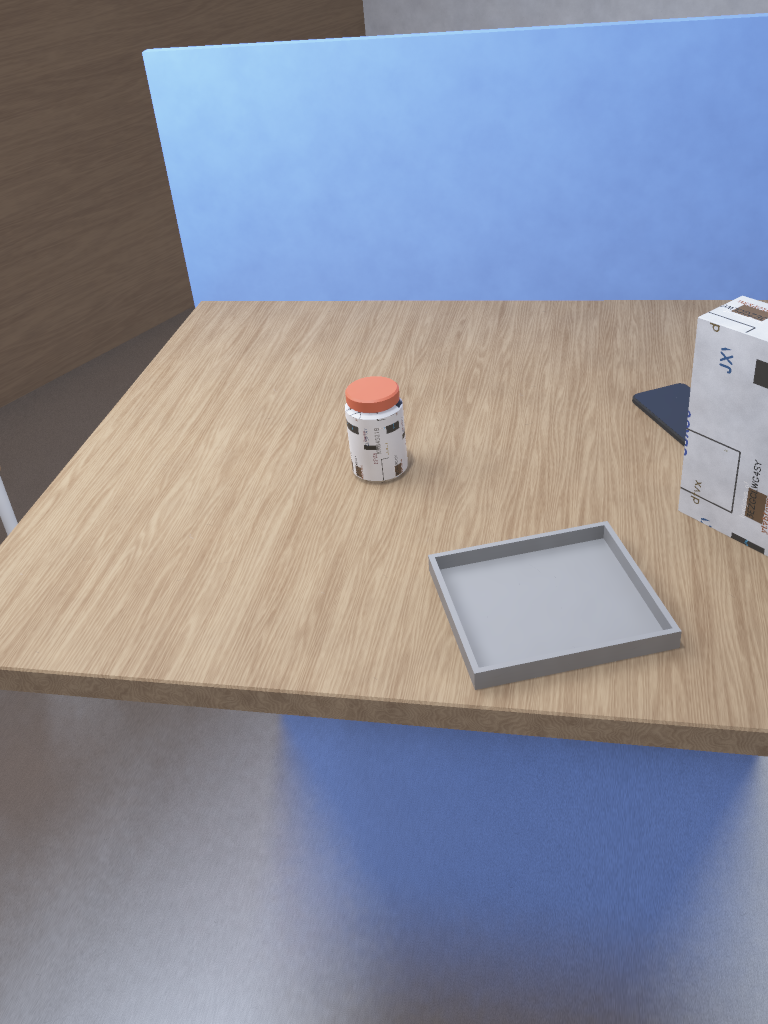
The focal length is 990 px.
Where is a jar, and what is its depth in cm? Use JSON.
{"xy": [376, 429], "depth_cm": 102.7}
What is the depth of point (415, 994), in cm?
152.9
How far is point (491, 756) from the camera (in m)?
1.897
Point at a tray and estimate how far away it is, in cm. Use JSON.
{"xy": [549, 604], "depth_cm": 88.2}
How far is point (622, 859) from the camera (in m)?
1.691
